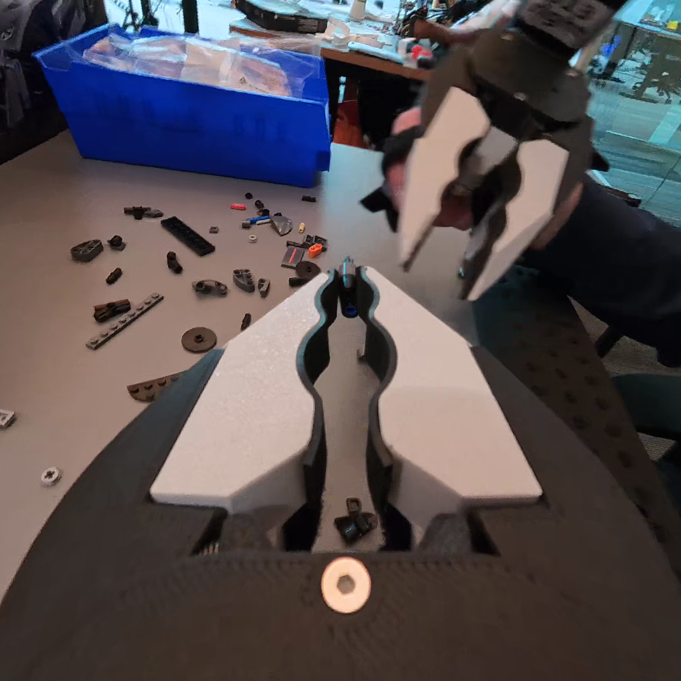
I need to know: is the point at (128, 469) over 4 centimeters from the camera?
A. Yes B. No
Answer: A.
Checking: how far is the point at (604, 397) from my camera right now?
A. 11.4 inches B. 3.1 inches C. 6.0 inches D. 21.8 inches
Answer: A.
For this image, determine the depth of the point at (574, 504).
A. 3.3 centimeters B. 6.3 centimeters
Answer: B.
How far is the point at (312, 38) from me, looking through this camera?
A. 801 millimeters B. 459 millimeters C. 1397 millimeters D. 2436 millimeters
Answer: C.
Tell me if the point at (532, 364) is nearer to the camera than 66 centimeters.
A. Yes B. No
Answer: A.
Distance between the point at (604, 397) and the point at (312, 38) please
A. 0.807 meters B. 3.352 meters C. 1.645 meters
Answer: C.
